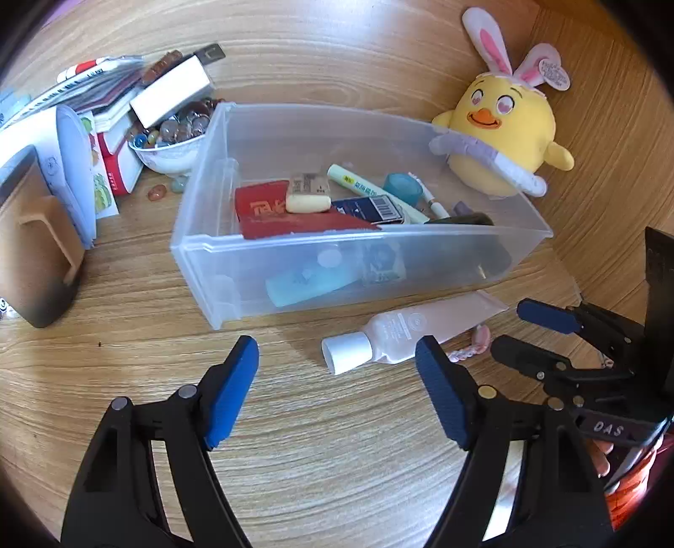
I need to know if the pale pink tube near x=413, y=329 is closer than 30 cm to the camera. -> yes
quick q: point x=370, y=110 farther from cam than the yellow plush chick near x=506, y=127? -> yes
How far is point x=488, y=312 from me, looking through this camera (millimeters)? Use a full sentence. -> Seen from the camera, point x=488, y=312 lies at a depth of 169 mm.
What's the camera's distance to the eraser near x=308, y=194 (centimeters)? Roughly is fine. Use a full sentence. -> The camera is separated from the eraser near x=308, y=194 by 13 cm.
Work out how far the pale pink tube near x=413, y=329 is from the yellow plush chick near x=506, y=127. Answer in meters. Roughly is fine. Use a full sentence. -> The yellow plush chick near x=506, y=127 lies at a distance from the pale pink tube near x=413, y=329 of about 0.26 m.
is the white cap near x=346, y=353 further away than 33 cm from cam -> no
